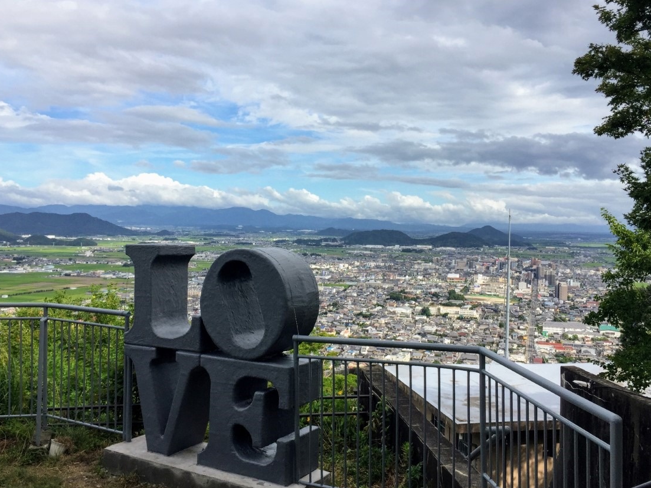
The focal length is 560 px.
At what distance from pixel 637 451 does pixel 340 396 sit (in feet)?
10.4

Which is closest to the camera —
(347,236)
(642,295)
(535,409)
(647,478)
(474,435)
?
(535,409)

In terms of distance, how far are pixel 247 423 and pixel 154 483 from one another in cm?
112

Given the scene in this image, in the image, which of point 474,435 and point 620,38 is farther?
point 620,38

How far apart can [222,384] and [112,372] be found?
2894 millimetres

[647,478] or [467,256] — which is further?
[467,256]

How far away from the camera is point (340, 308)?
1633cm

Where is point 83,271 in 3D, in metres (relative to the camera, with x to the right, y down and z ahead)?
(-11.50, 1.29, 26.46)

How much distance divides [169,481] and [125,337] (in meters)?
1.42

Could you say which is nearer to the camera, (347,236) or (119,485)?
(119,485)

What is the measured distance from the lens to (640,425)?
16.7 feet

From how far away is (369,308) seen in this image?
17974mm

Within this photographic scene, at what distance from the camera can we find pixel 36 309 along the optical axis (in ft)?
22.0

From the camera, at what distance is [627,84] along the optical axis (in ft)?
34.3

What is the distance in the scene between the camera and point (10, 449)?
18.6 feet

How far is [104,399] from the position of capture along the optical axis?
6720mm

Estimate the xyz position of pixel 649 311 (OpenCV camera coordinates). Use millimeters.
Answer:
(4842, 1006, 8345)

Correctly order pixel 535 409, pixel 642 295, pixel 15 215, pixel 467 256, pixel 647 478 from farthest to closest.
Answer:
pixel 15 215
pixel 467 256
pixel 642 295
pixel 647 478
pixel 535 409

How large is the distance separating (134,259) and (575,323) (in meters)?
17.7

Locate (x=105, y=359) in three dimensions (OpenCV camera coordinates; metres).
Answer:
(-3.13, 1.64, 7.93)

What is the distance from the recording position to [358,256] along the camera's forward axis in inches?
1309

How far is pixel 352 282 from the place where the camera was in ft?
73.2

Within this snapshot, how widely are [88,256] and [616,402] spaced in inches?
909
